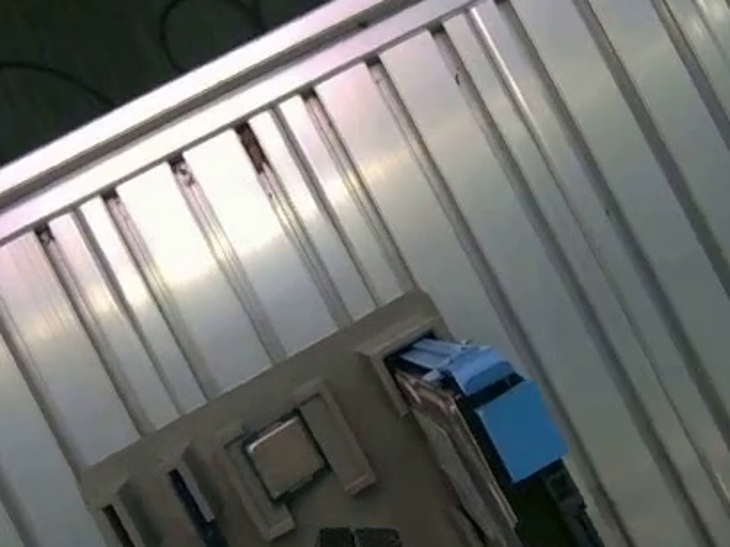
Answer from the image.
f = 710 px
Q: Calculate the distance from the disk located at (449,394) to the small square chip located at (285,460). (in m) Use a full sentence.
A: The estimated distance from the small square chip located at (285,460) to the disk located at (449,394) is 0.151 metres.
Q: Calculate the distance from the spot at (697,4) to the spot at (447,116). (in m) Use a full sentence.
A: The estimated distance from the spot at (447,116) to the spot at (697,4) is 0.159 metres.
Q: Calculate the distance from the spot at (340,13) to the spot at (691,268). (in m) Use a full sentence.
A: The estimated distance from the spot at (691,268) to the spot at (340,13) is 0.239 metres.
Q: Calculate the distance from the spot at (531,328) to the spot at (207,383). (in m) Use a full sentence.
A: The estimated distance from the spot at (207,383) to the spot at (531,328) is 0.178 metres.
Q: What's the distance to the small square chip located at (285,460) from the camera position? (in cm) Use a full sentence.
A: The distance between the lens and the small square chip located at (285,460) is 35.5 centimetres.
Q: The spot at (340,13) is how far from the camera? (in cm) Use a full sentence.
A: Seen from the camera, the spot at (340,13) lies at a depth of 38.8 centimetres.
